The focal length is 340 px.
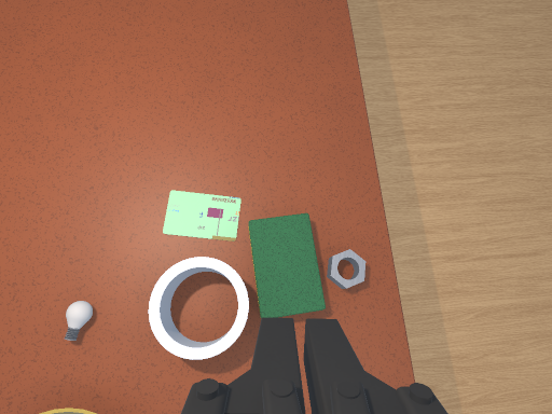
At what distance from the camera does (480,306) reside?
1.03m

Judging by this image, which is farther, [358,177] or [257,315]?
[358,177]

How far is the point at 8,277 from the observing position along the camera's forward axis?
1.230 feet

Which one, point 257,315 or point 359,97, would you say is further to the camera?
point 359,97

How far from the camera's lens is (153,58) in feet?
1.52

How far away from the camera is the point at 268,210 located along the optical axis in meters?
0.42

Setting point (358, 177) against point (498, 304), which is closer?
point (358, 177)

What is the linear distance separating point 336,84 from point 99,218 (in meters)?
0.35

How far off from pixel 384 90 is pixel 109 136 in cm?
103.9

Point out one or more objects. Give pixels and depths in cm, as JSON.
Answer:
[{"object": "bulb", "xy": [77, 318], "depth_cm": 34.8}, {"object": "sponge", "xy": [286, 265], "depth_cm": 37.7}, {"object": "card", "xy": [202, 216], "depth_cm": 40.9}, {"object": "nut", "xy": [357, 268], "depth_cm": 39.3}]

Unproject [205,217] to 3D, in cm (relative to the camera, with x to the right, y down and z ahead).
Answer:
(-8.4, 1.2, 40.9)

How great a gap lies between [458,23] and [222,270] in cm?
146.0

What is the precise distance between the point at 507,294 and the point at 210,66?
1090mm

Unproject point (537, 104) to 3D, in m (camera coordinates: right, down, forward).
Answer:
(0.954, -0.376, 1.250)

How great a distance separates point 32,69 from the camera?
17.52 inches

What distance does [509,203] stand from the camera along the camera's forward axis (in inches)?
44.63

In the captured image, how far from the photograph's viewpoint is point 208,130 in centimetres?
44.0

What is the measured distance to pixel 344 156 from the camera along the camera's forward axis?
44.5 centimetres
